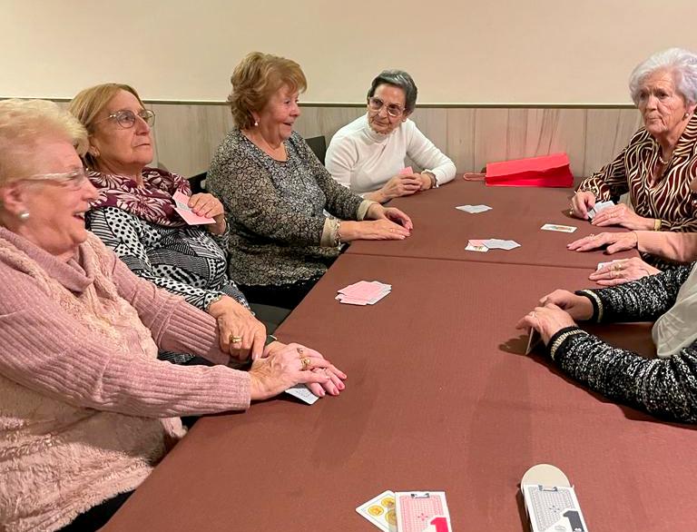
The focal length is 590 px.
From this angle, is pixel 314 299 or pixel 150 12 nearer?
pixel 314 299

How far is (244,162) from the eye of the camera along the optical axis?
88.4 inches

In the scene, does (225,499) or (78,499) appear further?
(78,499)

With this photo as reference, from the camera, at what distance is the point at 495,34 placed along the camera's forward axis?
10.6 feet

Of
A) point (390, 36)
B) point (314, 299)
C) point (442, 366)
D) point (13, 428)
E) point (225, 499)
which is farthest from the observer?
point (390, 36)

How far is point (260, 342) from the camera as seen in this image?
146 centimetres

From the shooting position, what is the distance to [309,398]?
1162mm

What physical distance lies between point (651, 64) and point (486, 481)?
1968 mm

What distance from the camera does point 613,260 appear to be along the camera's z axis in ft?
6.27

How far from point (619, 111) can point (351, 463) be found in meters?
2.88

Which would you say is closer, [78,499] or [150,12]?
[78,499]

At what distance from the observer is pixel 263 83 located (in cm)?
231

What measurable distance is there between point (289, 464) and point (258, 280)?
1.43 meters

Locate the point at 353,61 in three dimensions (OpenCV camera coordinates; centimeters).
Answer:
(3, -121, 352)

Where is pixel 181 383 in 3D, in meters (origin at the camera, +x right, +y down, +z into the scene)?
(-0.32, 0.22, 1.12)

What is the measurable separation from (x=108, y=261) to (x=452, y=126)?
2.55 meters

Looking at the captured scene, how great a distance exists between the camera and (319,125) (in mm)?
3717

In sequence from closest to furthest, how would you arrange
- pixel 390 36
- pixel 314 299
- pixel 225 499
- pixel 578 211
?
pixel 225 499, pixel 314 299, pixel 578 211, pixel 390 36

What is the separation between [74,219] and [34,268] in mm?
146

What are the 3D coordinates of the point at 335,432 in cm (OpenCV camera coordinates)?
(-2, 30, 105)

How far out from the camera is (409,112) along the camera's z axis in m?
3.18

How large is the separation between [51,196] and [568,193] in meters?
2.39

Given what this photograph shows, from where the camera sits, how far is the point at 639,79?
229 cm
